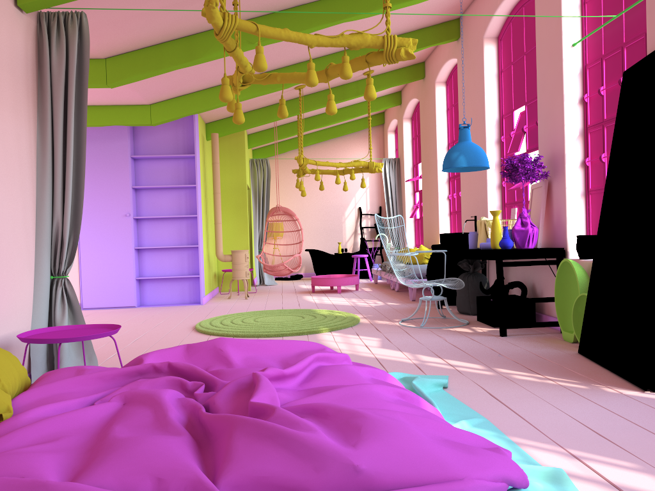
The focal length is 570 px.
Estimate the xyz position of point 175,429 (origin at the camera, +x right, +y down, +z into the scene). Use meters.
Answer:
(-0.48, 0.56, 1.80)

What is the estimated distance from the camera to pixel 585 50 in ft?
17.5

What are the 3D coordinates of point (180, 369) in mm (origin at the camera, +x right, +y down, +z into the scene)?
(-627, 501, 2411)

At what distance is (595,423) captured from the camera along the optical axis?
2.86 m

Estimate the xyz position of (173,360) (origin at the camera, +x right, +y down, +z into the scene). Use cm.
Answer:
(-73, 52, 271)

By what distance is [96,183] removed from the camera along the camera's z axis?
866 cm

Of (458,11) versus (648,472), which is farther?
(458,11)

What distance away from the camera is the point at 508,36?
7115mm

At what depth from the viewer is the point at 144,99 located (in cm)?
765

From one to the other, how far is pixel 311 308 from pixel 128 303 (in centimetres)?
295

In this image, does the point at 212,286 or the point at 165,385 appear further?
the point at 212,286

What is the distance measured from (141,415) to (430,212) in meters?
8.83

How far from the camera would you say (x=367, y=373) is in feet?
9.02

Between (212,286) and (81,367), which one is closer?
(81,367)

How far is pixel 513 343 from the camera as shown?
4972 mm

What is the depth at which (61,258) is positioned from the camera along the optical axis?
426cm

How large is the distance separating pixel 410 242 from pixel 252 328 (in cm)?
695

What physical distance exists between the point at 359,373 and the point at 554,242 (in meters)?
3.71

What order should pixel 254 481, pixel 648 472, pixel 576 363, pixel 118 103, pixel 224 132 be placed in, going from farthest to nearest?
pixel 224 132
pixel 118 103
pixel 576 363
pixel 648 472
pixel 254 481

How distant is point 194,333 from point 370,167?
15.9 feet

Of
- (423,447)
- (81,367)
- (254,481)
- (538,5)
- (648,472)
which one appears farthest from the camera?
(538,5)

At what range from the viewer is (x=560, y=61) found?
5.40m

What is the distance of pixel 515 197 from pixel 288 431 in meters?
6.09
